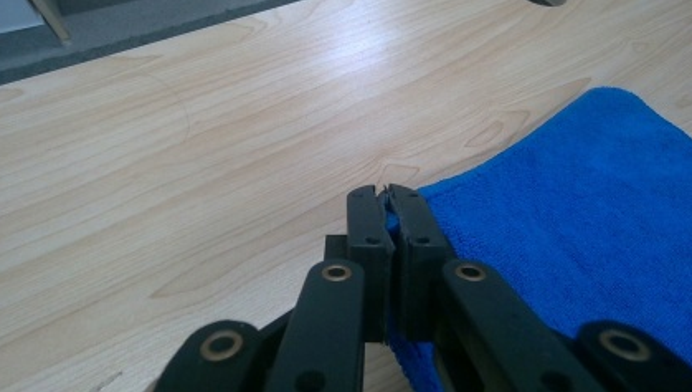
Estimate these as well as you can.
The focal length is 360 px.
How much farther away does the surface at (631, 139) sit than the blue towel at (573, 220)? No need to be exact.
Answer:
3cm
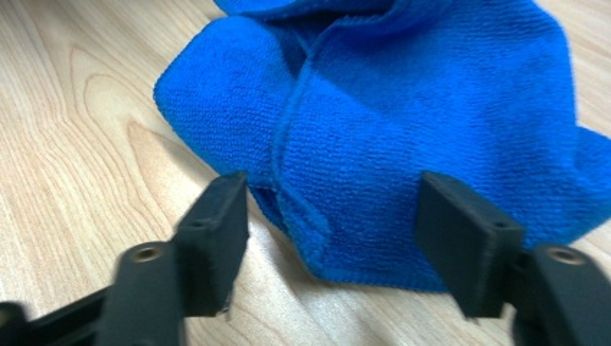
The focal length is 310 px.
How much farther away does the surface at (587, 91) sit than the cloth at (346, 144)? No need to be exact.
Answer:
8cm
